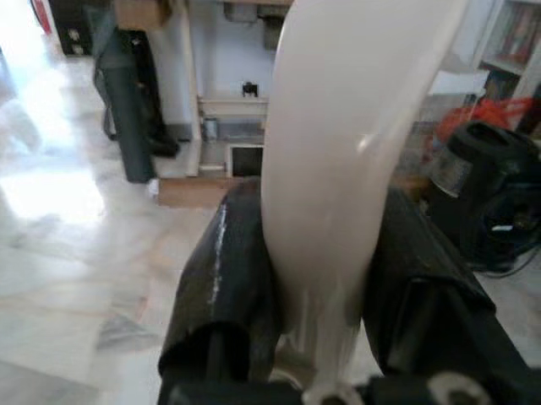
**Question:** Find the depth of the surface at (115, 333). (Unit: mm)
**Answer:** 857 mm

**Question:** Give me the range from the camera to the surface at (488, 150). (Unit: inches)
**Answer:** 36.7 in

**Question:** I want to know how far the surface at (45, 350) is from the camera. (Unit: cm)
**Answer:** 82.3 cm

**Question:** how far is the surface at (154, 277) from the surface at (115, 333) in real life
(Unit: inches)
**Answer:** 7.2 in

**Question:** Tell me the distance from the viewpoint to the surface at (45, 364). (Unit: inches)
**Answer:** 31.7 in

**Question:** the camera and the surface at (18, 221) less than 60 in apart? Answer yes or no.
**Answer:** yes

